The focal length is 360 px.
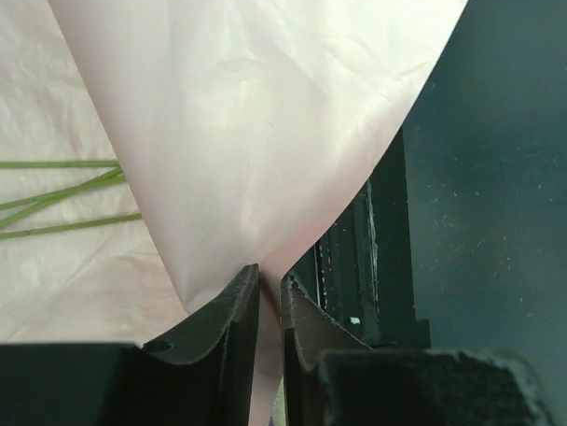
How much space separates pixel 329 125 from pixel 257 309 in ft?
0.326

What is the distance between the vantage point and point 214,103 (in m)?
0.169

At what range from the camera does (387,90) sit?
0.195 m

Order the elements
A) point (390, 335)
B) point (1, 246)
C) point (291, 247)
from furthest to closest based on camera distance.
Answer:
point (390, 335) → point (1, 246) → point (291, 247)

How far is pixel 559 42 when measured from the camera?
0.475m

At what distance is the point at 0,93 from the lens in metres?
0.307

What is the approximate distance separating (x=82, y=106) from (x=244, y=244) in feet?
0.841

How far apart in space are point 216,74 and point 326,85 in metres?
0.055

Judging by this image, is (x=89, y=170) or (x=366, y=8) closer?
(x=366, y=8)

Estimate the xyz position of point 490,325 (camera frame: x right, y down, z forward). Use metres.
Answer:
(0.261, 0.141, 0.448)

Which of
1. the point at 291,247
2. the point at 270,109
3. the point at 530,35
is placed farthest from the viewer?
the point at 530,35

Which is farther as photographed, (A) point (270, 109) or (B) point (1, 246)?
(B) point (1, 246)

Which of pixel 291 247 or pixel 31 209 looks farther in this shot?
pixel 31 209

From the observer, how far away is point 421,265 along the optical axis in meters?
0.419

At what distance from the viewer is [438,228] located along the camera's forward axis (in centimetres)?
42.6

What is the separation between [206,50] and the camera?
166 mm

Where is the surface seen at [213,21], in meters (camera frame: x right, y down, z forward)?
(-0.032, -0.086, 0.165)

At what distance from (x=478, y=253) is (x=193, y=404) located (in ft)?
1.534

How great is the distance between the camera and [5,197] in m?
0.306

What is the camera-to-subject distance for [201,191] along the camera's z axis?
16.6cm

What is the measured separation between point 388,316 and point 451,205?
0.152 m

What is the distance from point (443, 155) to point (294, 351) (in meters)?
0.414

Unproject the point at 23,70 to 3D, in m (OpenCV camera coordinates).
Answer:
(-0.223, -0.122, 0.313)
